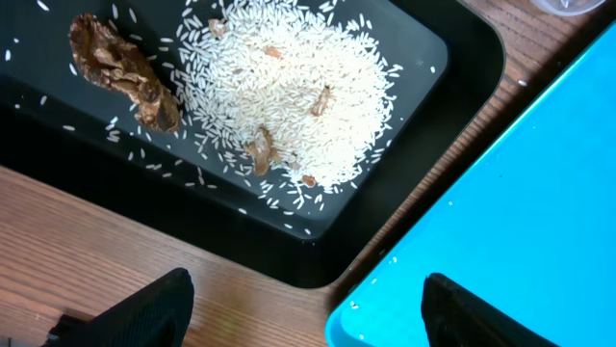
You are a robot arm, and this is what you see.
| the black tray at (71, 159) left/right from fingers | Left 14.7 centimetres |
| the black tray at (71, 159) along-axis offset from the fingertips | 10.5 centimetres |
